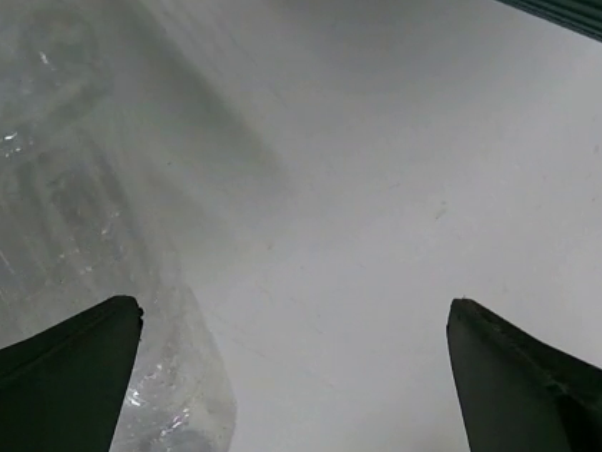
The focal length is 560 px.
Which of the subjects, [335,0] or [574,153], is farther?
[574,153]

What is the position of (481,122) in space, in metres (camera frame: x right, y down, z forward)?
(0.088, -0.050, 0.272)

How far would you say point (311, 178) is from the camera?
0.778 feet

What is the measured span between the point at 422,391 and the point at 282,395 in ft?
0.388

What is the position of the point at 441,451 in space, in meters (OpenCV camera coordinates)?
(0.111, 0.177, 0.432)

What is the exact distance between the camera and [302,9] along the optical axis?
0.653 feet

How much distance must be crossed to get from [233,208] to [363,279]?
0.091 m

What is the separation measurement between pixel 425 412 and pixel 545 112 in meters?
0.216

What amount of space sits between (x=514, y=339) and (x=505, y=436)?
0.019m

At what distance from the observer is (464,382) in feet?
0.443

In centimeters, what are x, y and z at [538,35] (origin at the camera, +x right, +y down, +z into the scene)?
(11.2, -9.0, 26.4)

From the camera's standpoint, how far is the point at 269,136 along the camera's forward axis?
8.56 inches

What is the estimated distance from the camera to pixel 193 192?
21.2cm

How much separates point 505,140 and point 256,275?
0.482ft

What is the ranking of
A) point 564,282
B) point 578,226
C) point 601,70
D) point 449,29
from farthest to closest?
point 564,282, point 578,226, point 601,70, point 449,29

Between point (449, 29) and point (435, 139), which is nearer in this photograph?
point (449, 29)

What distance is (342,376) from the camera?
0.317 meters

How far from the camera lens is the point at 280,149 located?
0.732 ft

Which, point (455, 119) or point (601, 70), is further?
point (601, 70)

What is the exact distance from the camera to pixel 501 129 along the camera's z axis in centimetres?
28.2

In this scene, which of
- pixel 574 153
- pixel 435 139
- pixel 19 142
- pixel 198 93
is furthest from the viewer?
pixel 574 153

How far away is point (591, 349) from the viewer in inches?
18.94

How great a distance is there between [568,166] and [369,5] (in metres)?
0.183
